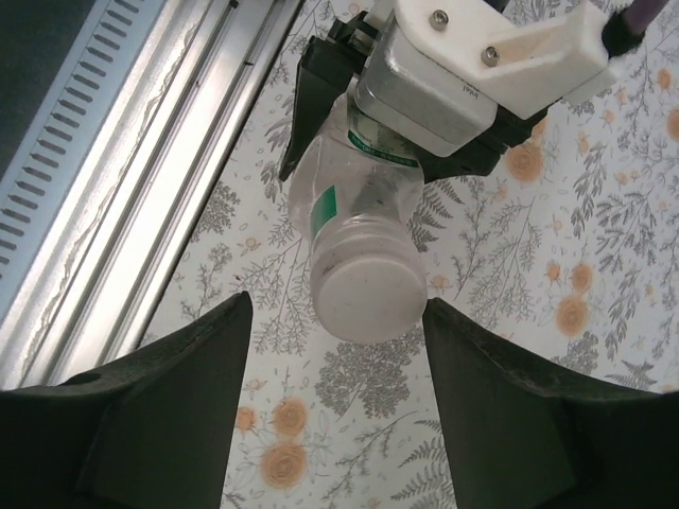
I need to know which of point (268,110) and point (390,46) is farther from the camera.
point (268,110)
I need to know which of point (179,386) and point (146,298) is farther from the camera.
point (146,298)
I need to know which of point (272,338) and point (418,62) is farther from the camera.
point (272,338)
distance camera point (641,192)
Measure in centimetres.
roughly 46.2 centimetres
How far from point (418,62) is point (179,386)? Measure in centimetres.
roughly 10.7 centimetres
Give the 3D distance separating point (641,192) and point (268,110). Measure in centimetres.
roughly 41.5 centimetres
